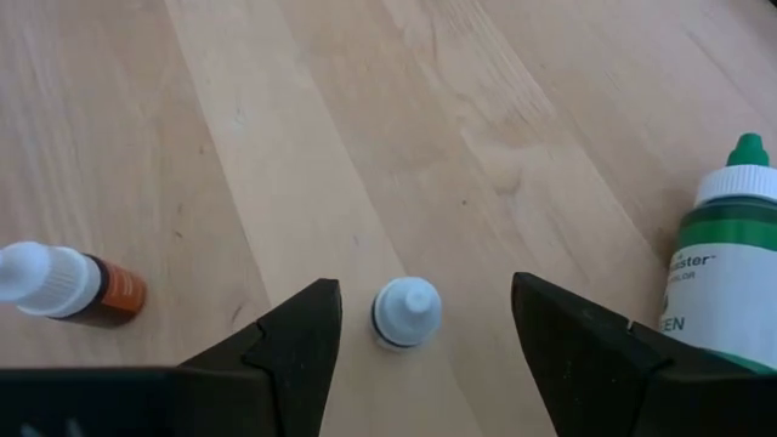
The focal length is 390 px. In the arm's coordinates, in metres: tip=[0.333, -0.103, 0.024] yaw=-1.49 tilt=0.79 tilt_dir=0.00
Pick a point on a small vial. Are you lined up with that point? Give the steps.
Small vial: at (61, 284)
Going straight down, the gripper lands at: (428, 289)
Offset right in the image: about -0.090 m
Offset up in the image: about -0.004 m
Image right, in the arm's axes = (cos(yaw), sin(yaw)) = (cos(-1.49), sin(-1.49)) = (0.081, -0.997)
Image up, in the arm's axes = (-sin(yaw), cos(yaw)) = (0.997, 0.081)
Move = offset right * image right + offset up * image up = -0.090 * (0.081, -0.997) + (-0.004) * (0.997, 0.081) = (-0.011, 0.089) m
New position = tip + move = (0.333, -0.103) + (-0.011, 0.089) = (0.322, -0.014) m
Distance to move = sqrt((-0.011)^2 + 0.089^2) = 0.090 m
Lined up (within 0.02 m)? 0.090 >= 0.02, so no
